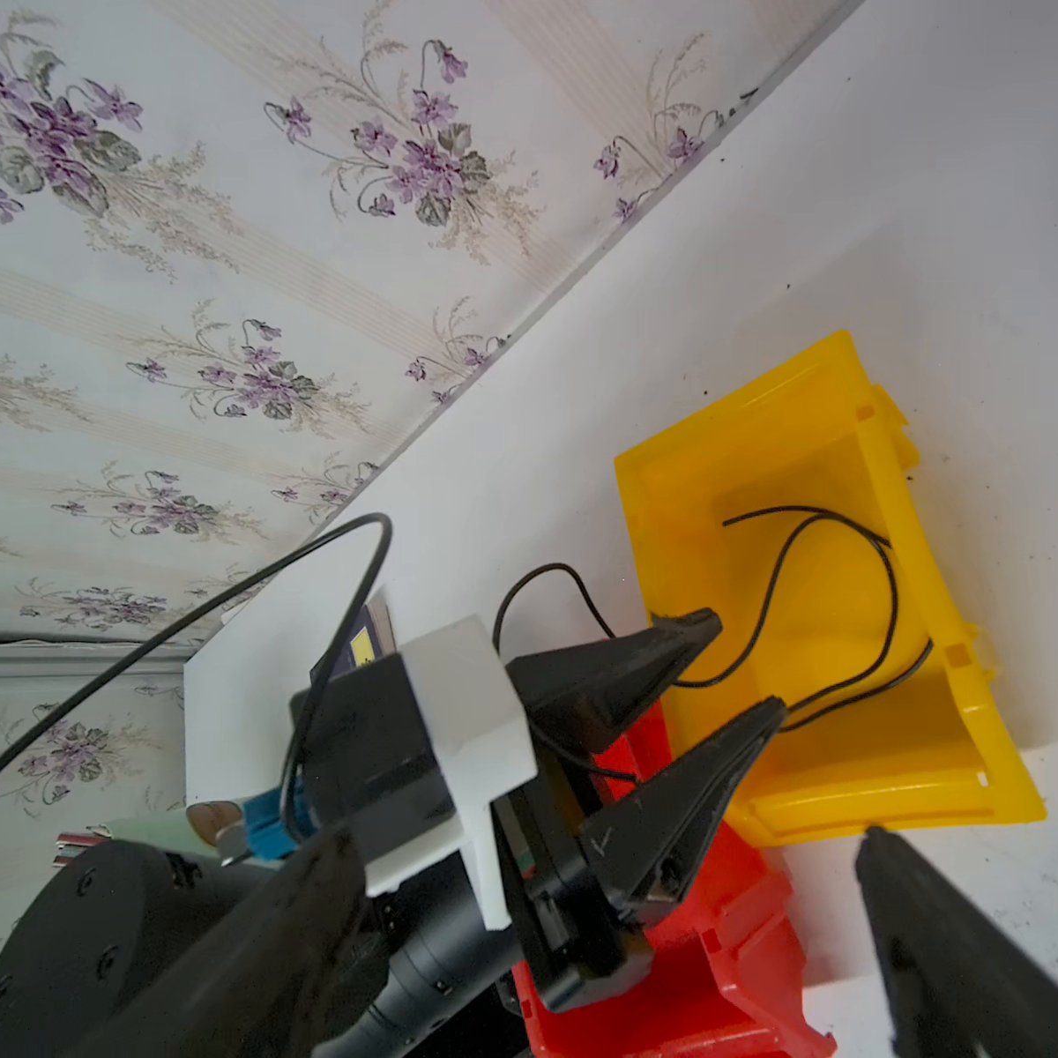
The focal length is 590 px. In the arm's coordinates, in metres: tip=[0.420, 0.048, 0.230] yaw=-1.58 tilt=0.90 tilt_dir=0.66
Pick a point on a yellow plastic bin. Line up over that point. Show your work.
Yellow plastic bin: pixel (809, 799)
Where the gripper would land: (903, 730)
Offset right in the image ≈ -0.028 m
Offset up in the image ≈ -0.024 m
Image right, in the arm's axes = (cos(yaw), sin(yaw)) = (cos(-1.58), sin(-1.58)) = (-0.009, -1.000)
Image up, in the arm's axes = (-sin(yaw), cos(yaw)) = (1.000, -0.009)
Move = offset right × image right + offset up × image up = -0.028 × (-0.009, -1.000) + (-0.024) × (1.000, -0.009) = (-0.024, 0.028) m
Goal = tip + move = (0.420, 0.048) + (-0.024, 0.028) = (0.396, 0.076) m
Distance to move = √((-0.024)² + 0.028²) = 0.037 m
Lined up before moving (within 0.02 m)? 0.037 ≥ 0.02, so no
